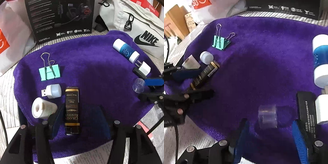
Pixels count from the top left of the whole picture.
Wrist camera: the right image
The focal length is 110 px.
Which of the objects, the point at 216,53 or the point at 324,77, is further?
the point at 216,53

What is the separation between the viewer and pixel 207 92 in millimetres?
164

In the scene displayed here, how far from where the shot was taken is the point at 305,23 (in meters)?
0.152

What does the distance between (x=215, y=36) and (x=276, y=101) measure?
19.0 cm

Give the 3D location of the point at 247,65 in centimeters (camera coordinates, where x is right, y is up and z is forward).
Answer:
(0.2, 2.8, 18.2)

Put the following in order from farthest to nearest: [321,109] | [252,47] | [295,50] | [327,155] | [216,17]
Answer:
[216,17]
[252,47]
[295,50]
[321,109]
[327,155]

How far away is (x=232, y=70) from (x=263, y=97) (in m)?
0.074

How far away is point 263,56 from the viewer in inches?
7.13

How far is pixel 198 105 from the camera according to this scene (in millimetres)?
177

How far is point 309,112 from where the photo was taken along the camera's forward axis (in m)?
0.105

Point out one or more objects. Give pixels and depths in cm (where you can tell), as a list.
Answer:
- clear cap [268, 116]
- black bar [307, 111]: 10.7 cm
- towel [269, 56]: 17.7 cm
- box [204, 76]: 19.3 cm

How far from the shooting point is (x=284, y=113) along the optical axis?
12.4cm

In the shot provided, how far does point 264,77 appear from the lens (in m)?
0.160

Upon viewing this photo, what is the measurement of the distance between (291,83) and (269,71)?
0.124ft

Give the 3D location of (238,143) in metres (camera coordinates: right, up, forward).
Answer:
(-0.008, -0.047, 0.077)

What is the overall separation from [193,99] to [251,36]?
0.525 ft

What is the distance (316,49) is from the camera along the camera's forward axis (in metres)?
0.125

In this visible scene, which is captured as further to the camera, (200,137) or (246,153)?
(200,137)
